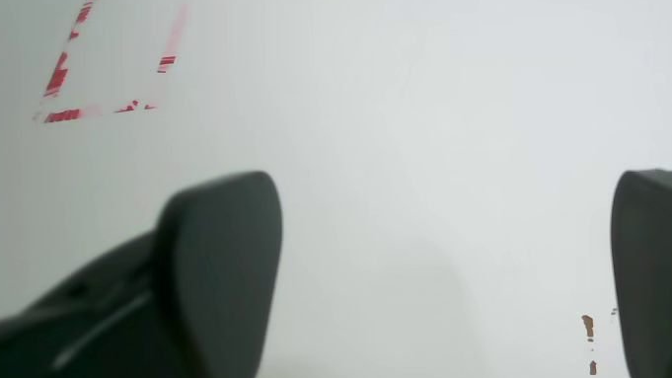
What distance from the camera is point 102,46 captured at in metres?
0.407

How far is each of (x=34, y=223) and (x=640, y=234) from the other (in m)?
0.319

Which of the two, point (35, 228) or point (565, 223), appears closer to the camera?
point (565, 223)

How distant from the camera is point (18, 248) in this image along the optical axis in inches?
12.47

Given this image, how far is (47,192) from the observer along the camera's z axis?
1.102 ft

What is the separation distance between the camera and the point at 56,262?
29.9 centimetres

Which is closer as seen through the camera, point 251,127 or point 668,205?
point 668,205

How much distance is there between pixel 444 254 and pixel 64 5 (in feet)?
1.230

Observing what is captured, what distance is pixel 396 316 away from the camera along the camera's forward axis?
0.206m

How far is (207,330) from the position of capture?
8.5 cm

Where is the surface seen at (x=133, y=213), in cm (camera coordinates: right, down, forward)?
(-9.8, 1.4, 29.9)

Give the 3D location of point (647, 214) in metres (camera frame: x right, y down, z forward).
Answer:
(0.049, 0.004, 0.077)

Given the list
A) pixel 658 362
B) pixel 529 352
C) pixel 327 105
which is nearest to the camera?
pixel 658 362

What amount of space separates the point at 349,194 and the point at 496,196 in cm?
6.8

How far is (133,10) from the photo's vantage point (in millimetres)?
421

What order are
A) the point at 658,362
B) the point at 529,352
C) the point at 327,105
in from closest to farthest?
the point at 658,362 → the point at 529,352 → the point at 327,105

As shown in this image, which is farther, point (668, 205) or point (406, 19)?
point (406, 19)

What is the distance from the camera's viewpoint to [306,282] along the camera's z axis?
9.13 inches

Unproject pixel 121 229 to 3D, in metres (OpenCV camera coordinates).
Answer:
(-0.102, 0.021, 0.295)

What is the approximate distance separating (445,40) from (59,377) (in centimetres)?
25.9

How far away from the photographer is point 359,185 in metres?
0.252

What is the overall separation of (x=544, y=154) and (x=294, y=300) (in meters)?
0.124
